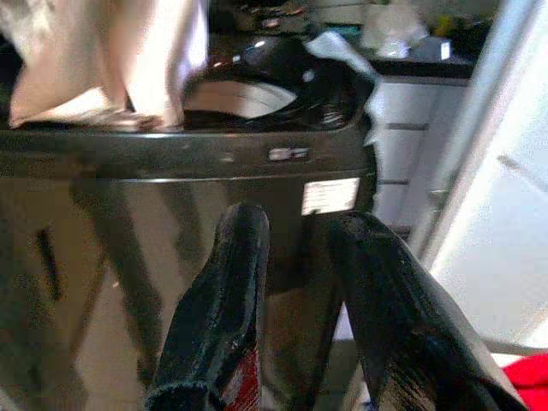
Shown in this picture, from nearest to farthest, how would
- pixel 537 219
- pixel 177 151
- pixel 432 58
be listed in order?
pixel 537 219 < pixel 177 151 < pixel 432 58

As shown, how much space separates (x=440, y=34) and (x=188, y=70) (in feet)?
3.009

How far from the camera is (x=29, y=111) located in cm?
36.4

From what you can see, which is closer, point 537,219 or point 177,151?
point 537,219

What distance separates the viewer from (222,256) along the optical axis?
7.4 centimetres

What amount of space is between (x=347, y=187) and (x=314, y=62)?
0.235m

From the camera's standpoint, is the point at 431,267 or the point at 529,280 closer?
the point at 529,280

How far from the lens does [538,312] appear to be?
26.5 centimetres

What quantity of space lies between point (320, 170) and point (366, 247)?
0.311 m

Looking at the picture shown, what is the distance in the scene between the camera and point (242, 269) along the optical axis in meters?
0.069

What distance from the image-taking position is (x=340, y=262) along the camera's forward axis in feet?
0.295

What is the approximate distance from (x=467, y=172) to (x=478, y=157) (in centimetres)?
1.7

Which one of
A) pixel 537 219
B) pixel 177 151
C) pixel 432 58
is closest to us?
pixel 537 219

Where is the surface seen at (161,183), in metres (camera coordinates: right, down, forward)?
(-0.119, -0.019, 0.370)

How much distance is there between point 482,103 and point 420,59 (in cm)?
68.6

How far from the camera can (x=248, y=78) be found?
67.3 cm

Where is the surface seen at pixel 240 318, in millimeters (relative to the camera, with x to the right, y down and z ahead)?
(-6, 20, 60)

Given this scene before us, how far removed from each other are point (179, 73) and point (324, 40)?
0.792ft

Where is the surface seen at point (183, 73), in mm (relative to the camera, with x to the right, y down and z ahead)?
(-101, -146, 392)

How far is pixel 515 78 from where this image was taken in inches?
10.83

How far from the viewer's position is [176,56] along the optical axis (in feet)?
1.241

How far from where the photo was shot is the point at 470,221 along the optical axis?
1.094 feet

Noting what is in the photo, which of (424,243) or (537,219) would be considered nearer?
(537,219)
